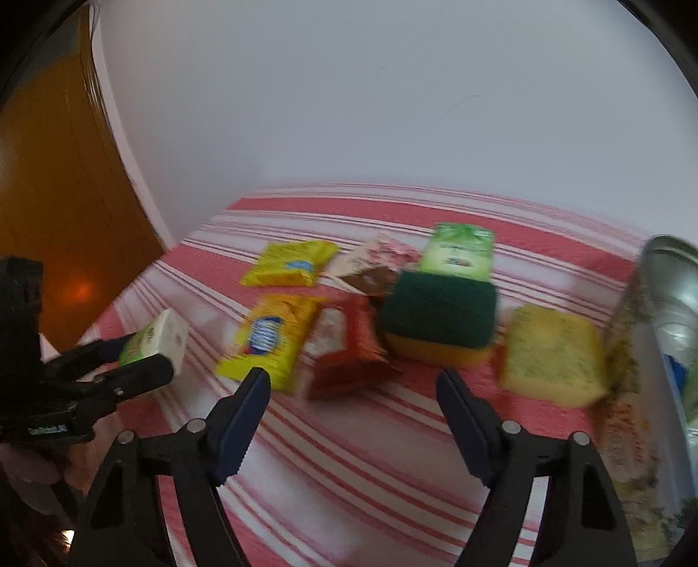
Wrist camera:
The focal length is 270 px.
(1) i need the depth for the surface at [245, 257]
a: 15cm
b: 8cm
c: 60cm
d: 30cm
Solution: d
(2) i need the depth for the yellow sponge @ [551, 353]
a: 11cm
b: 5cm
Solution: a
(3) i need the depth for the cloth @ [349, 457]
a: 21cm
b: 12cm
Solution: b
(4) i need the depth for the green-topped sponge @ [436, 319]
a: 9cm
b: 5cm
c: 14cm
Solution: c
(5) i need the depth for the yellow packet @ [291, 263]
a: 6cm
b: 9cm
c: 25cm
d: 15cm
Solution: c
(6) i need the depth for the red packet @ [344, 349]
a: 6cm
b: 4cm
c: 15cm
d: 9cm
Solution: c
